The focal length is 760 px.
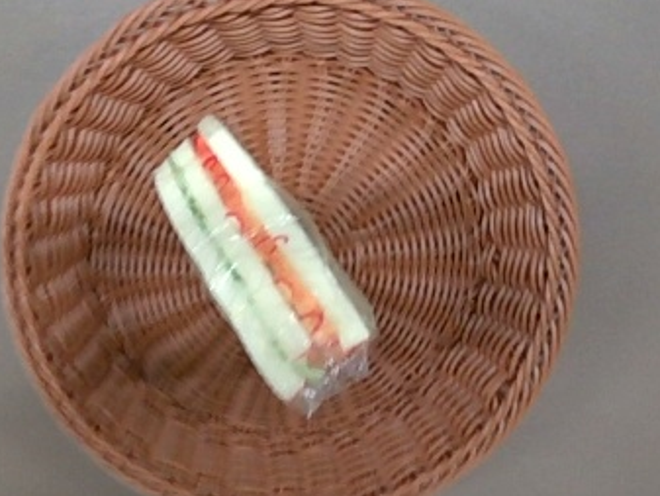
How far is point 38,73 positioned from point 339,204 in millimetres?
178

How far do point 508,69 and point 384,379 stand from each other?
186 mm

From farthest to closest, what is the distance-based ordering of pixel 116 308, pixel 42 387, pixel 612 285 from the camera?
pixel 612 285
pixel 116 308
pixel 42 387

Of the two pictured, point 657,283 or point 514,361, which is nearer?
point 514,361

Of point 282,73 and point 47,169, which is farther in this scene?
point 282,73

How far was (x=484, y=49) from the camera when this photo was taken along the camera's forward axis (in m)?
0.362

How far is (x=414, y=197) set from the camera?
419 mm

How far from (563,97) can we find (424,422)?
0.196 meters

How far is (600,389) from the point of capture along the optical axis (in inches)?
18.50

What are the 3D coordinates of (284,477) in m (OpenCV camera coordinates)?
(-0.026, 0.133, 0.432)

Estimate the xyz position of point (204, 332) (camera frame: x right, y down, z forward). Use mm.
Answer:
(-72, 48, 428)

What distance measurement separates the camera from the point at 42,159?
1.178ft

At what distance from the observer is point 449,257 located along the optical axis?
0.428 meters

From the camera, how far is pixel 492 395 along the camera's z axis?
41.4 cm

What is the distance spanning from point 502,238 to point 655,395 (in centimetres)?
15.3

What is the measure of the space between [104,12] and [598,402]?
0.365m

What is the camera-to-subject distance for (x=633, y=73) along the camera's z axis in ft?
1.408

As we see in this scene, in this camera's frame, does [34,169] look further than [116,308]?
No

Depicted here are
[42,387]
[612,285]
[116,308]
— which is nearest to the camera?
[42,387]

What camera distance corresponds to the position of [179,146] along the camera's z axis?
0.405 metres

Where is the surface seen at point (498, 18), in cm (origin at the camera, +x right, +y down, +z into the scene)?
(8.9, -12.1, 41.8)

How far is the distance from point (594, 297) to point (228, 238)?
0.229 m

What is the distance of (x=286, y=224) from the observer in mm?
344
